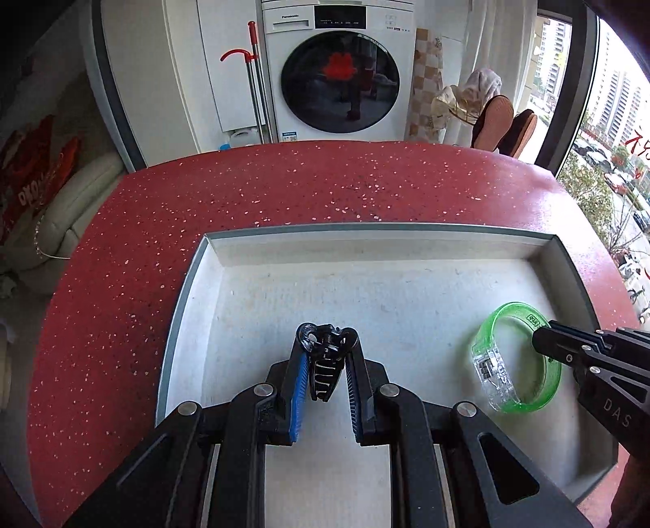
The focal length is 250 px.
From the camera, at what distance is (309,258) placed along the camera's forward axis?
0.579 feet

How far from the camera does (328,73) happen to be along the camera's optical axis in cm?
76.6

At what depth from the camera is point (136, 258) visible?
0.639ft

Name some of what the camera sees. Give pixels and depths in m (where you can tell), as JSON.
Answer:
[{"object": "washing machine", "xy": [341, 73], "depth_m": 0.766}, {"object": "red speckled table", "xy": [284, 182], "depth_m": 0.244}, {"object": "translucent green bangle", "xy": [516, 358]}, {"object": "shallow white tray", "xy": [377, 247], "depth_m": 0.171}]

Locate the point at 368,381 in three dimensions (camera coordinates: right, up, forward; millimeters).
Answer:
(14, -36, 81)

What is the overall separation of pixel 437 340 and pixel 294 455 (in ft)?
0.353

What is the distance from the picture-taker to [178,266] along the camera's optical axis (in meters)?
0.187

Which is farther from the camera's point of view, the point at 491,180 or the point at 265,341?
the point at 491,180

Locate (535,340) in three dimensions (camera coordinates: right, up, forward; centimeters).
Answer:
(14.5, -4.4, 12.7)

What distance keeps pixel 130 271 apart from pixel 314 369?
8.16 inches

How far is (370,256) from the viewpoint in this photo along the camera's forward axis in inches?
6.94

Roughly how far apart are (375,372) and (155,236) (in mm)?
242

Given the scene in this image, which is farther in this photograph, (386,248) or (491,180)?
(491,180)

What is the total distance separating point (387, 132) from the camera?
102.9 cm

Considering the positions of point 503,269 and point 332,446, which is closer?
point 332,446

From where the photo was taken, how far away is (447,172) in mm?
257

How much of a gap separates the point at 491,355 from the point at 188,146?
1.019m

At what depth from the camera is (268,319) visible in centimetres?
15.5
